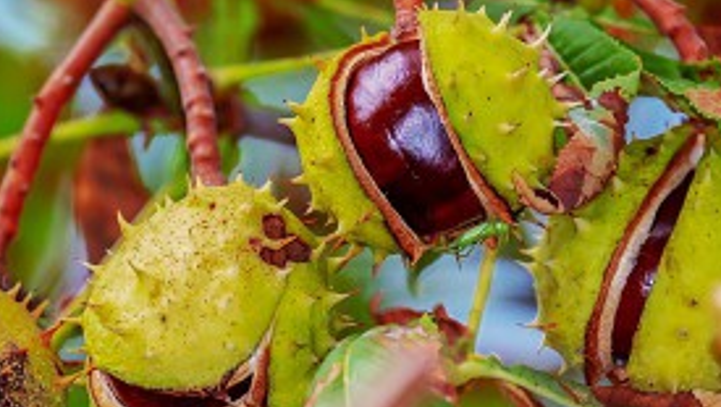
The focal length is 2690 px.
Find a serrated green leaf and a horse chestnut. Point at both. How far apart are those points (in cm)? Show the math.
Serrated green leaf: pixel (593, 56), depth ~ 48.4 cm
Horse chestnut: pixel (205, 334), depth ~ 45.2 cm
Difference across the image ~ 8.5 cm
Depth difference = 48.4 - 45.2 = 3.2 cm
Straight-line distance = sqrt(difference across the image**2 + depth difference**2) = sqrt(8.5**2 + 3.2**2) = 9.1 cm
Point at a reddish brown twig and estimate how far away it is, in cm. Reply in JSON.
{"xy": [43, 129], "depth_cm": 52.1}
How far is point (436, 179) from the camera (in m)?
0.458
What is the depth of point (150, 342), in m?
0.454
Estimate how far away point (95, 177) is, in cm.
61.1
